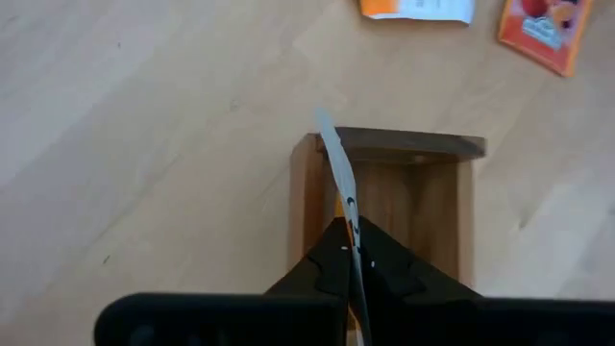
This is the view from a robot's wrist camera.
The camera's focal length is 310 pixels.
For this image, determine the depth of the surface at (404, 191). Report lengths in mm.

around 183mm

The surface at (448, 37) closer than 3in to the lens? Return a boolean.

false

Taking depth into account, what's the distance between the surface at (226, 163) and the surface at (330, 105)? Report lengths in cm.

around 6.7cm

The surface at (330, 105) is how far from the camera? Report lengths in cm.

around 17.8cm

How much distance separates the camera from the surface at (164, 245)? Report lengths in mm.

around 154mm

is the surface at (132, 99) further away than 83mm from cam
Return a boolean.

true

